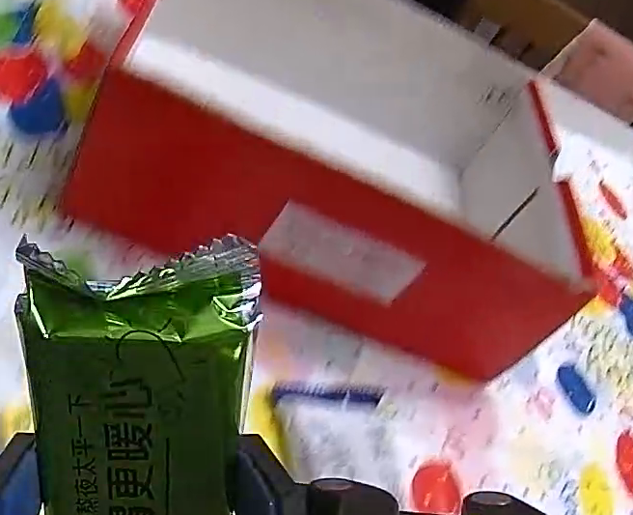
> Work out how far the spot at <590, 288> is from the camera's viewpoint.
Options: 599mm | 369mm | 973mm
369mm
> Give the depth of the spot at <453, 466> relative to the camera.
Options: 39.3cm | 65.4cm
39.3cm
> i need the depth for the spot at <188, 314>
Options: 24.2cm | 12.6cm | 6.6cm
12.6cm
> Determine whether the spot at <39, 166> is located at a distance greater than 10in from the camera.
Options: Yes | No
Yes
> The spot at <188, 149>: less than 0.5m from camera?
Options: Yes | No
Yes
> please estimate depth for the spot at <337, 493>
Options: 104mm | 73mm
104mm
